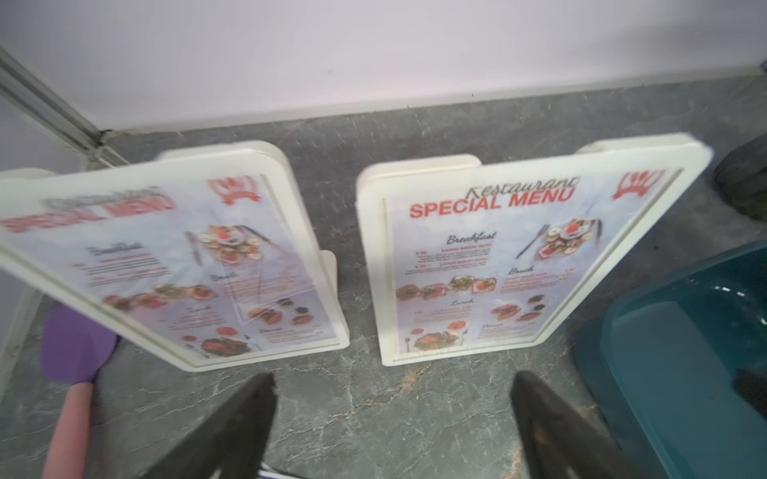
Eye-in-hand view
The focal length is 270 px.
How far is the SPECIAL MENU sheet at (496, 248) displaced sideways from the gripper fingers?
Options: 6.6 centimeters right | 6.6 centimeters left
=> 6.6 centimeters right
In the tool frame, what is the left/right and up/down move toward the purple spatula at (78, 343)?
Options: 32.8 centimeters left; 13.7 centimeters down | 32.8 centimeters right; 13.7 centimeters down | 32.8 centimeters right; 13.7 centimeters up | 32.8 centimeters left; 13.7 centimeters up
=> 32.8 centimeters left; 13.7 centimeters down
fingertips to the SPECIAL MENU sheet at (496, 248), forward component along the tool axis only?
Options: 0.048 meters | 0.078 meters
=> 0.078 meters
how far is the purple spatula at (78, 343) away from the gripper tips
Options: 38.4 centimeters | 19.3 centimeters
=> 38.4 centimeters
